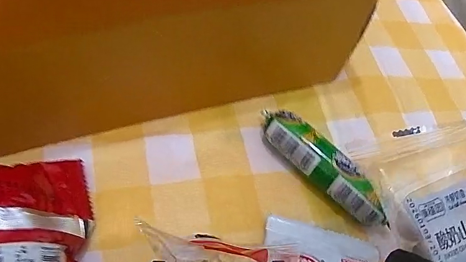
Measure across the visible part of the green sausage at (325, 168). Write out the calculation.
Real size ≈ 2.5 cm
Edge pixels: (311, 185), (340, 152)
Size in the image = √((340 − 311)² + (185 − 152)²) = 44 px
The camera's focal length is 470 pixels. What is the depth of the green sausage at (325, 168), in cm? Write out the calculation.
Depth = focal length × real size / size in the image = 470 × 2.5 / 44 = 26.7 cm
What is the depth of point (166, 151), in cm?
25.7
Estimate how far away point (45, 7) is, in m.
0.170
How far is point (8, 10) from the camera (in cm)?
16.2
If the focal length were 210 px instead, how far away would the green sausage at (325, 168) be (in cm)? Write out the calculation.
Depth = focal length × real size / size in the image = 210 × 2.5 / 44 = 11.9 cm
